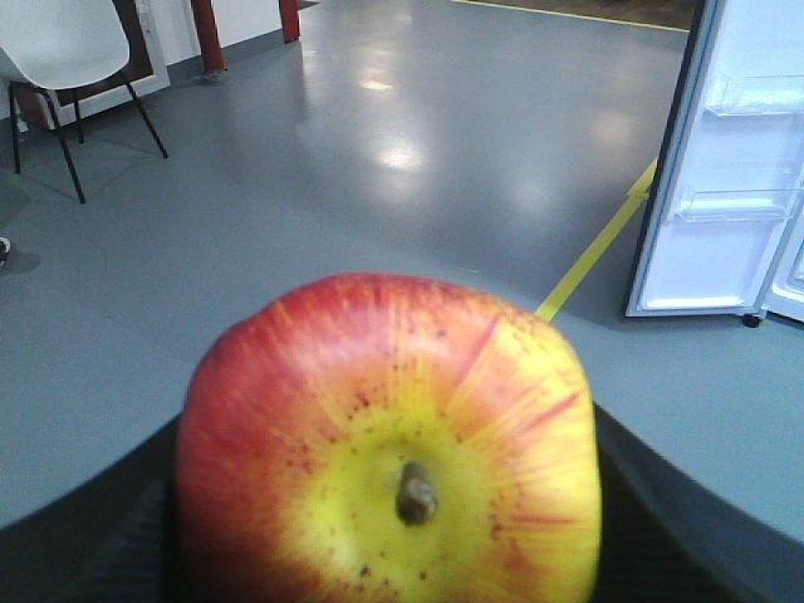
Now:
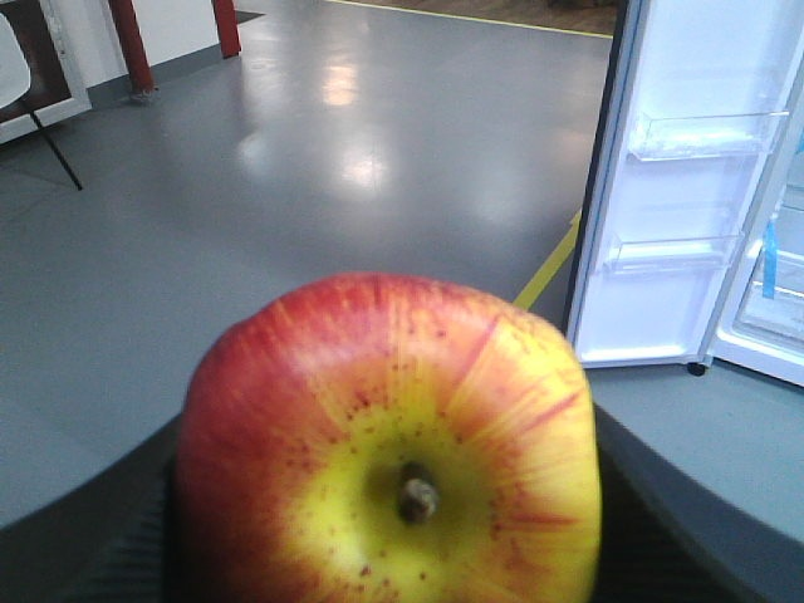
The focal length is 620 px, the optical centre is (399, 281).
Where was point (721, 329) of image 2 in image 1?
[776, 284]
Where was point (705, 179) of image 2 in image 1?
[771, 136]
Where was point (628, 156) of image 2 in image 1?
[705, 112]
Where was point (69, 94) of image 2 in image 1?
[151, 71]
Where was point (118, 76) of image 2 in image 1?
[192, 56]
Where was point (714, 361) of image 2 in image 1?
[767, 314]
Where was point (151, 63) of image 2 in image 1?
[222, 45]
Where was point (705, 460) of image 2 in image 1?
[761, 396]
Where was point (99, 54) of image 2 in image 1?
[176, 35]
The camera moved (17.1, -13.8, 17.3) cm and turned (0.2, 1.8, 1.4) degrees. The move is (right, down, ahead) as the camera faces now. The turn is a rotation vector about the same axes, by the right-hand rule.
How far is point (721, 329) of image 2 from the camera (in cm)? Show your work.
Same point in image 1: (776, 284)
Lens distortion: small
Corrected for the turn = (776, 284) rotated by (-0.2, -1.8, -1.4) degrees = (750, 277)
Shift in y = 277 - 329 = -52 px
Pixels from centre = 277 - 281 = -4 px
Depth = (focal length * move down - pixels from centre * move ahead) / shift = (620 * (-13.8) - (-4) * 17.3) / (-52) = (-8556 - (-69.2)) / (-52) = -8486.8 / (-52) = 163.2 cm
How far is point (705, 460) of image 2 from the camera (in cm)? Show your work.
Same point in image 1: (761, 396)
Lens distortion: small
Corrected for the turn = (761, 396) rotated by (-0.2, -1.8, -1.4) degrees = (738, 388)
Shift in y = 388 - 460 = -72 px
Pixels from centre = 388 - 281 = 107 px
Depth = (focal length * move down - pixels from centre * move ahead) / shift = (620 * (-13.8) - 107 * 17.3) / (-72) = (-8556 - 1851.1) / (-72) = -10407.1 / (-72) = 144.5 cm
